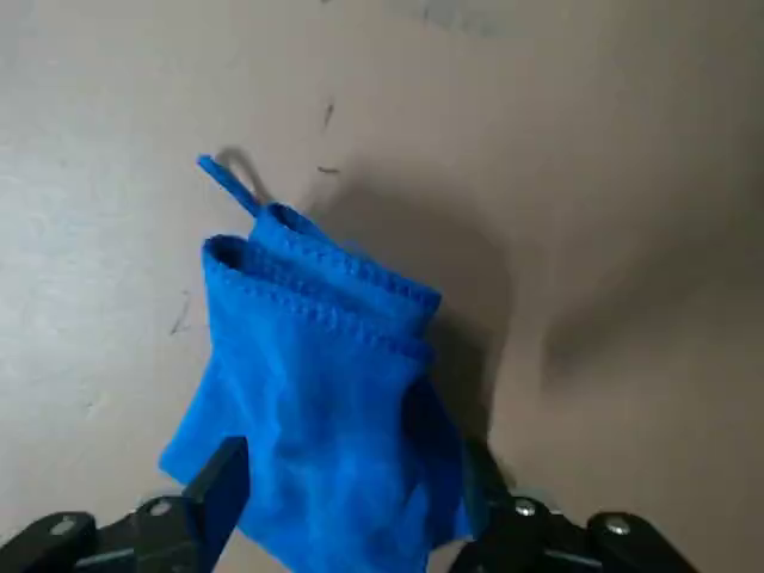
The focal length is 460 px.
The blue cloth at pixel [312, 395]: does the gripper go up or down in its camera picture to point straight at it? -> Up.
Checking alignment with the blue cloth at pixel [312, 395]: does the arm go left or right? -> Left.
Give the depth of the blue cloth at pixel [312, 395] relative to the camera. I need it in cm. -> 13.9 cm.
